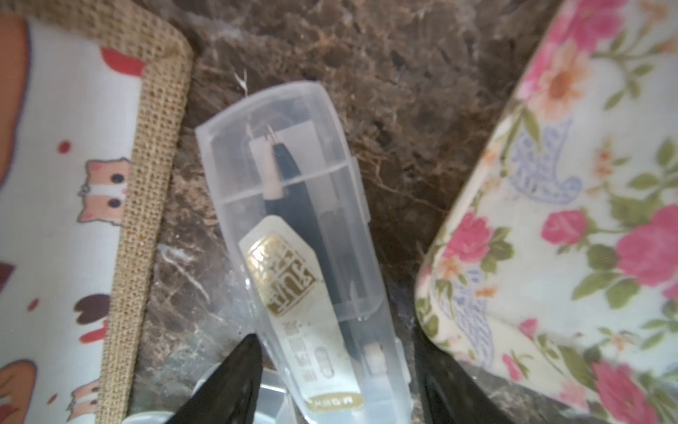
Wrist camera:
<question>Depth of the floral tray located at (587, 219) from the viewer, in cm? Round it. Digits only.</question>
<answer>8</answer>
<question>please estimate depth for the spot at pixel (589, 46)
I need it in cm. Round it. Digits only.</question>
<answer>6</answer>
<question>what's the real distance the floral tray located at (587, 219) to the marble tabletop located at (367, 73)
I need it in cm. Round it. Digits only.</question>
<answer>8</answer>
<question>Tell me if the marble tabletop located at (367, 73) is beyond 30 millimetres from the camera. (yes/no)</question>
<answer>Yes.</answer>
